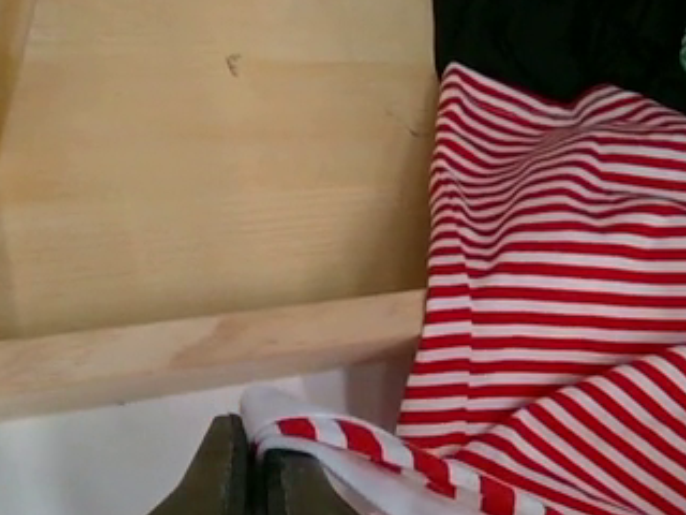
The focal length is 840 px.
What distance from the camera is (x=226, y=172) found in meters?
0.346

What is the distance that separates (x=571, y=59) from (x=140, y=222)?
0.245 metres

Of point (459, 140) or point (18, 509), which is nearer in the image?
point (18, 509)

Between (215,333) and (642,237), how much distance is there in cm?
17.4

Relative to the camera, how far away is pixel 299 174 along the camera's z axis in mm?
362

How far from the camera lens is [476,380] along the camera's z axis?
1.014ft

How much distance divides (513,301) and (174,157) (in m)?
0.144

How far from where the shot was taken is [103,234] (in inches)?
12.32

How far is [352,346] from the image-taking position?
29.8 centimetres

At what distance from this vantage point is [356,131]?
38.4 centimetres

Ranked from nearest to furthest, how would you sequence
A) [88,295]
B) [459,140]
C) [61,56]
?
1. [88,295]
2. [61,56]
3. [459,140]

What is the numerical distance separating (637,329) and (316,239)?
13.1 cm

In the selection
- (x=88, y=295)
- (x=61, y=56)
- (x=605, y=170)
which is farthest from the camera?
(x=605, y=170)

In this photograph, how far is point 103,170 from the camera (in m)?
0.322

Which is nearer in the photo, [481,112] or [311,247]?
[311,247]

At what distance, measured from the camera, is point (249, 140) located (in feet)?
1.169

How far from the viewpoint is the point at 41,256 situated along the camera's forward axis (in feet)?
0.981

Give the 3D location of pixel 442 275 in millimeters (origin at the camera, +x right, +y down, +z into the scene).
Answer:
(37, 7, 320)

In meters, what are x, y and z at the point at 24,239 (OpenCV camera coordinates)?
(-0.116, -0.007, 0.298)

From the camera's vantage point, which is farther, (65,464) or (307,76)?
(307,76)

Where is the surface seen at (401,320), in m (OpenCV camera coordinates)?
(0.021, 0.023, 0.303)

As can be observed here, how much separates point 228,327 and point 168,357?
2.3 centimetres

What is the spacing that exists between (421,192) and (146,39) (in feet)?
0.450
